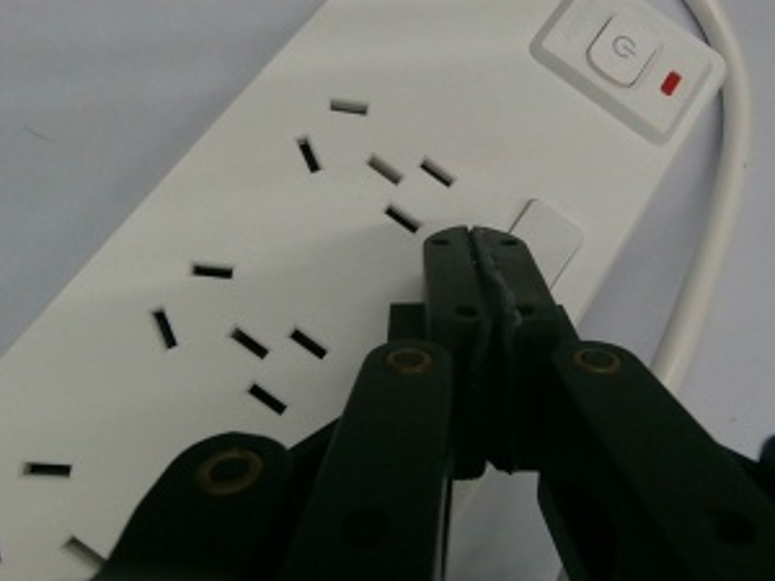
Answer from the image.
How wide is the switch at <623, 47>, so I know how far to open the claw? The switch at <623, 47> has a width of 1.3 cm.
